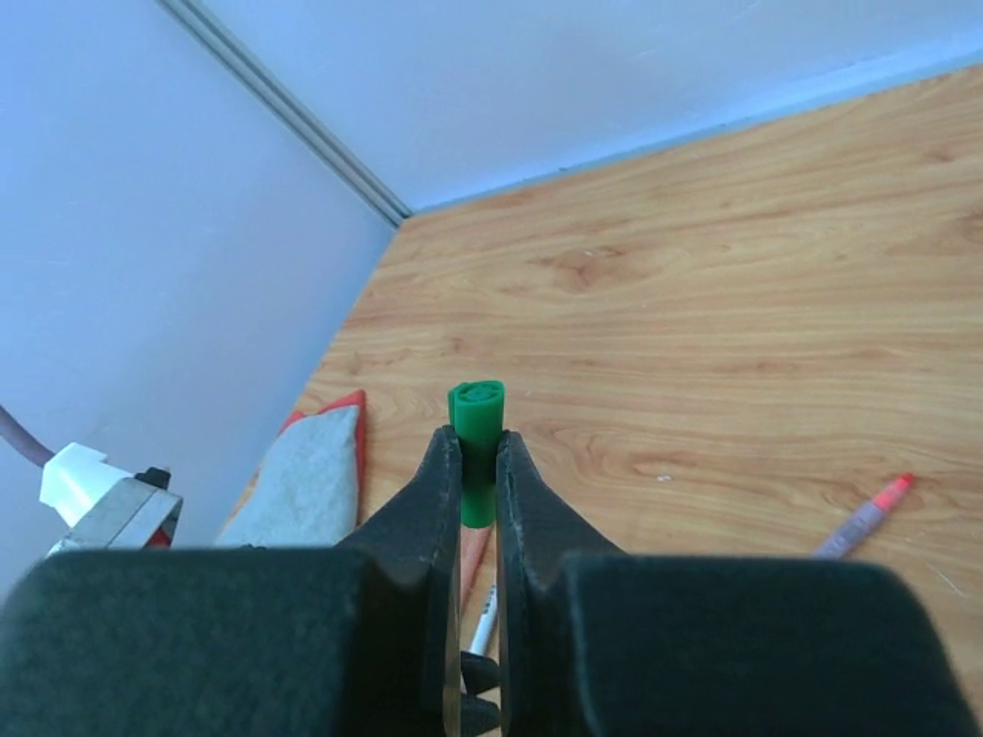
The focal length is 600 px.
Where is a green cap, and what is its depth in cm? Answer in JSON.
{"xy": [476, 406], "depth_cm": 13.2}
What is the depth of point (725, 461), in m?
0.382
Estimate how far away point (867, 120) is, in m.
0.466
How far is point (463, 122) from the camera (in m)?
0.747
